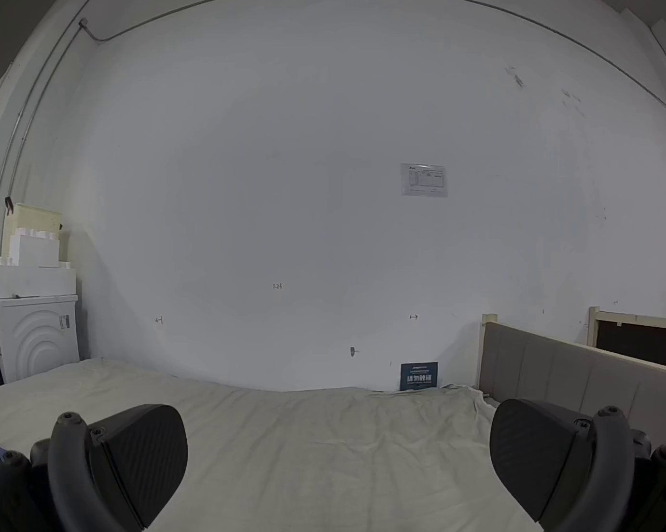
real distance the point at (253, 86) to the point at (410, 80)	0.86m
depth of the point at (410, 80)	1.24m
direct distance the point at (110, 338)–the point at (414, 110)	2.11m
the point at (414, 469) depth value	0.55m
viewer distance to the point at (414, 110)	1.23m
